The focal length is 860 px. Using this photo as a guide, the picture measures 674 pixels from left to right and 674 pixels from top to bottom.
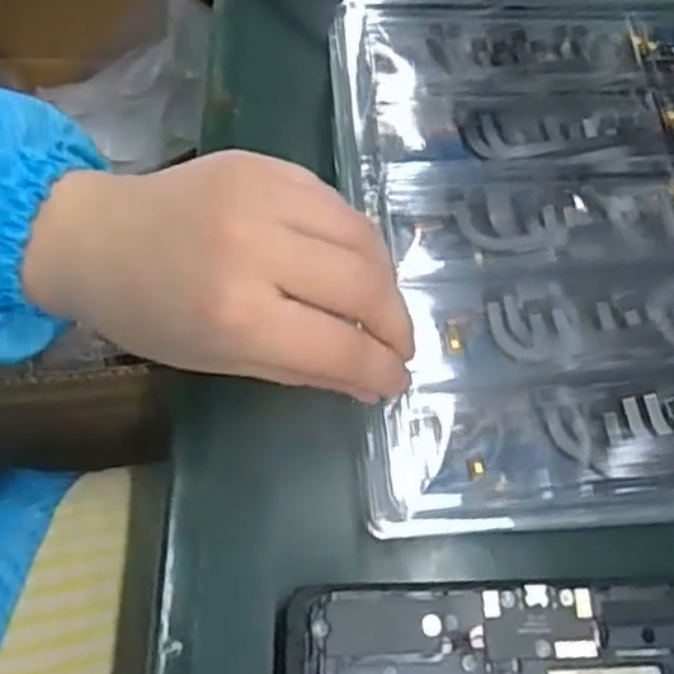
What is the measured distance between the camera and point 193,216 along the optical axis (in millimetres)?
268

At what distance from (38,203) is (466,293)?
158 mm

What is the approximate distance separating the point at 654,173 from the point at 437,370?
131 mm

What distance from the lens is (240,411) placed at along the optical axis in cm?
36.0

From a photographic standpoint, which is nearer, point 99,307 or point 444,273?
point 99,307

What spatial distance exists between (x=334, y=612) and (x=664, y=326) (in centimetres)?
15.9

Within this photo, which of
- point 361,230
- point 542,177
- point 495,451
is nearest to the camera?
point 361,230

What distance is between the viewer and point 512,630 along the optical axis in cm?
29.4

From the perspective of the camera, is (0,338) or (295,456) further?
(295,456)

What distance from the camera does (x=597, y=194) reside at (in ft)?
1.15

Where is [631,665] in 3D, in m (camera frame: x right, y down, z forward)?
(0.097, 0.106, 0.293)

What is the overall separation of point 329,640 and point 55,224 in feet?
0.53

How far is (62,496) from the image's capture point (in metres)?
0.52

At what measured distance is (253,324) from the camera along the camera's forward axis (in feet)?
0.84

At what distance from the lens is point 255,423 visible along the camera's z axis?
36.2 cm

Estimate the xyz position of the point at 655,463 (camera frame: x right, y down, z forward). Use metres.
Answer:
(0.115, 0.045, 0.313)

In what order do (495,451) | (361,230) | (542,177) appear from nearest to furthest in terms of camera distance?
(361,230) → (495,451) → (542,177)

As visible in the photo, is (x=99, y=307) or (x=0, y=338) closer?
(x=99, y=307)

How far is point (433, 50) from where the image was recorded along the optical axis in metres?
0.38

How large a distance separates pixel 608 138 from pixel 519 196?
0.05 m

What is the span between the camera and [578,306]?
0.33 m

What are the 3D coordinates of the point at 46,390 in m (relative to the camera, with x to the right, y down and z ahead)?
(-0.174, 0.030, 0.533)

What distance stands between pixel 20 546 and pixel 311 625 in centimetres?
26.5
